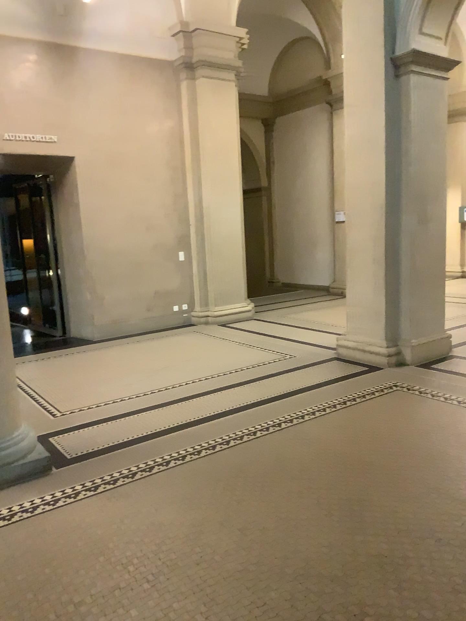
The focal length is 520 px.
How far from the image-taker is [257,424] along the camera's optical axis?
4062 millimetres

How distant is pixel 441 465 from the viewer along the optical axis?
10.6 ft

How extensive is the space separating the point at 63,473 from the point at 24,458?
269 mm

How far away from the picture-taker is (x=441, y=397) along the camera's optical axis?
4344 millimetres

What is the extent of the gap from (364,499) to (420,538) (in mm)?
418

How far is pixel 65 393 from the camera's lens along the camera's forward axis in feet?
15.9

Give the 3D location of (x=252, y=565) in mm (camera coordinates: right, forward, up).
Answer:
(94, 2377, -1204)

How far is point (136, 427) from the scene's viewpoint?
4.14m

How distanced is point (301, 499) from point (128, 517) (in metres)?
0.96

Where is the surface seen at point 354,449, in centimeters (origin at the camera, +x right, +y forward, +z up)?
(84, 355, -100)

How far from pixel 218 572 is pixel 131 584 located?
1.28 ft

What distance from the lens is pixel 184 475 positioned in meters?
3.28

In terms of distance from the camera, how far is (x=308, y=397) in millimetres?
4574

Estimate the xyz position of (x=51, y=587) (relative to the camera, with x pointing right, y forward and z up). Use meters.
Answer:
(-0.81, 2.31, -1.27)

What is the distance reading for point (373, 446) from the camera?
3.57 metres

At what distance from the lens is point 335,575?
229cm
